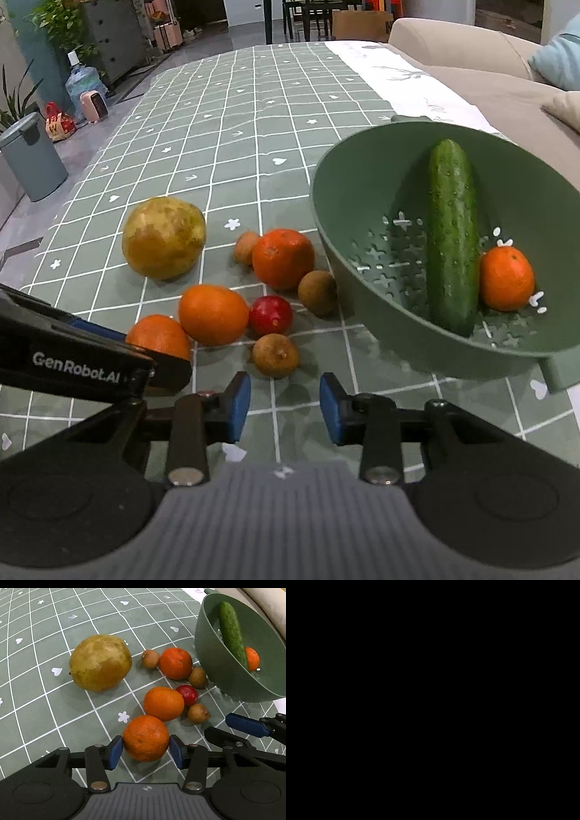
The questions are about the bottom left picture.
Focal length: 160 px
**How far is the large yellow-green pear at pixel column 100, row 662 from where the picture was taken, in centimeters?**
14.1 cm.

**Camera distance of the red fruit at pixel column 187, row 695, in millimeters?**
184 mm.

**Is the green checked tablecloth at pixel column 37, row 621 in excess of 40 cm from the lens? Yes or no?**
No.

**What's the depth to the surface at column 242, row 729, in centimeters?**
16.0 cm.

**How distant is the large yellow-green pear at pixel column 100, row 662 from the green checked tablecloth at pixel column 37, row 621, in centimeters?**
18.9 cm.

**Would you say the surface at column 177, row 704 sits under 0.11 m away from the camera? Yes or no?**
No.

